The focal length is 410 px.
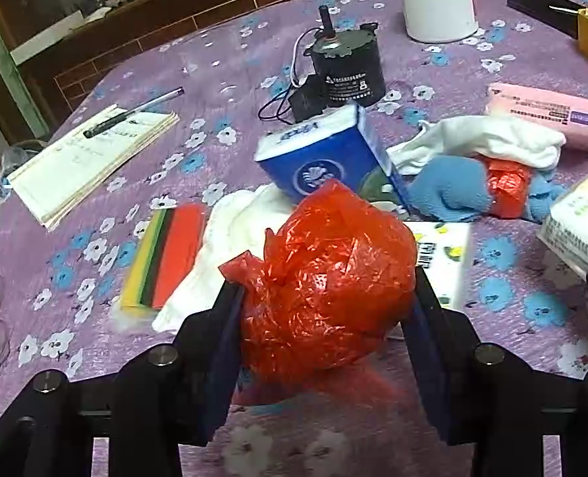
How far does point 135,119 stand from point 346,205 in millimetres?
440

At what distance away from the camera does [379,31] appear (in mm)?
447

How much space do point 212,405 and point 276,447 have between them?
9.8cm

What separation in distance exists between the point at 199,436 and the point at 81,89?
1.490 meters

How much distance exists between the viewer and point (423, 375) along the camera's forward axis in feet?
0.294

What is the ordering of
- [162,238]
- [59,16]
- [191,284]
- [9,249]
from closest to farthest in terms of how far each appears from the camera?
[191,284] → [162,238] → [9,249] → [59,16]

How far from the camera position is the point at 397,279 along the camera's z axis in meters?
0.099

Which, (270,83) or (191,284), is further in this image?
(270,83)

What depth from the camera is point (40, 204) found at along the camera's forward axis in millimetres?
372

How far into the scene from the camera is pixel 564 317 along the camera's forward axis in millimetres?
151

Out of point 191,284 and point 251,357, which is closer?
point 251,357

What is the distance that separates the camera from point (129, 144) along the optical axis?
0.410 m

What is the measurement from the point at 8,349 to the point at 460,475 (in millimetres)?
296

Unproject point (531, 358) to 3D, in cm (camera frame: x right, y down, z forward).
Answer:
(9.8, 5.5, 14.6)

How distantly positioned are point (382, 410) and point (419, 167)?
0.141 metres

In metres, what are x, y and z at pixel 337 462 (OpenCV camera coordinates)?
(0.015, 0.091, 0.146)

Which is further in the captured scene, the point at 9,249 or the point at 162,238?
the point at 9,249

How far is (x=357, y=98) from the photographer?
1.065ft

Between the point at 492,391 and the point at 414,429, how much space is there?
0.297 feet

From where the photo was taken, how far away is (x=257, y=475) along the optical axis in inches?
5.92

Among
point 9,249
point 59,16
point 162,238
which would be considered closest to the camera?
point 162,238

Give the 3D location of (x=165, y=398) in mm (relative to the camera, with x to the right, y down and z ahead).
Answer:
(-25, 32, 73)

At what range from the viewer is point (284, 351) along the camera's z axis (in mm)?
97
